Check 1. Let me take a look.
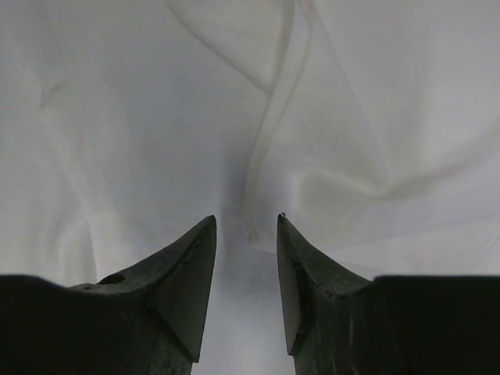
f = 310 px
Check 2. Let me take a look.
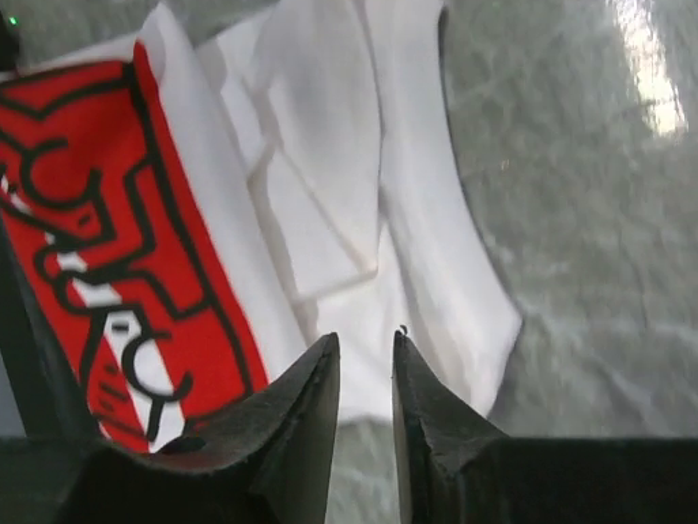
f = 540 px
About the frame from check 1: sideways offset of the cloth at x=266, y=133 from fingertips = Right 10 mm.
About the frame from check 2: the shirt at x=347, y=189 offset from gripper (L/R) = Left 15 mm.
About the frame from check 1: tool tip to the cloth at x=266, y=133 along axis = 38 mm.
